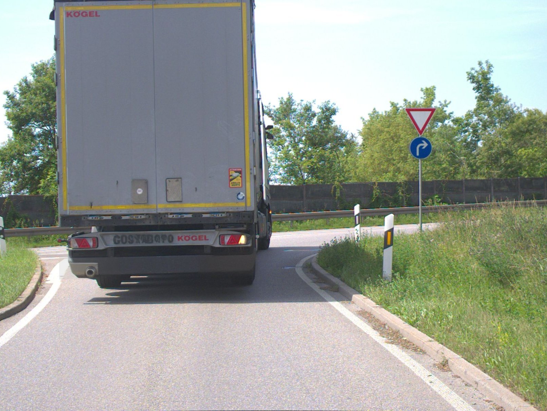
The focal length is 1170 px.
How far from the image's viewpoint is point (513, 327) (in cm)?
1045

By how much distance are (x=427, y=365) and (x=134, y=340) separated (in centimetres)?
314

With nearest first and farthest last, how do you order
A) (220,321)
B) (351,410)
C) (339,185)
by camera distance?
(351,410) < (220,321) < (339,185)

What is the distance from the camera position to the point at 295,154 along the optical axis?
54.4 m

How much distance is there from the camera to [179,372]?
9485mm

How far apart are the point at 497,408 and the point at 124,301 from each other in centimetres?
837

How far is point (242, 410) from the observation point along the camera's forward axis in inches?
308

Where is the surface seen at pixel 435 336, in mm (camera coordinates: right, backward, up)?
(1488, -10782, -1193)

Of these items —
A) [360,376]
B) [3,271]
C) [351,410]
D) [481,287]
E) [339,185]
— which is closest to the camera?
[351,410]

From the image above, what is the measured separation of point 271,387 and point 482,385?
1.56m

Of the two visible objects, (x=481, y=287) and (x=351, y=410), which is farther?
(x=481, y=287)

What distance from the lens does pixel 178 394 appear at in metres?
8.44

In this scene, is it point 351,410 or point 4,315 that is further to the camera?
point 4,315

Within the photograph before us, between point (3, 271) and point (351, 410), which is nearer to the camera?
point (351, 410)

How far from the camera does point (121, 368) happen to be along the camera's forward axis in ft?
31.7

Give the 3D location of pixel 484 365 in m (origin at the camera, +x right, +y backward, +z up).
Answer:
(1.65, -9.17, -1.24)

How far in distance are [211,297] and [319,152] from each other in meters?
43.2

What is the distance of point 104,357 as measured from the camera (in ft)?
33.8

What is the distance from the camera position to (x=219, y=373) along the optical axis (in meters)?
9.52

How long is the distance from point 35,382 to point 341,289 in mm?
8263

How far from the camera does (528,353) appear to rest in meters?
9.18

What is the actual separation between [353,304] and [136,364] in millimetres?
5253

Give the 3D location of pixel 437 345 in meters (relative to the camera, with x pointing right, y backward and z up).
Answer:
(1.44, -10.29, -1.22)
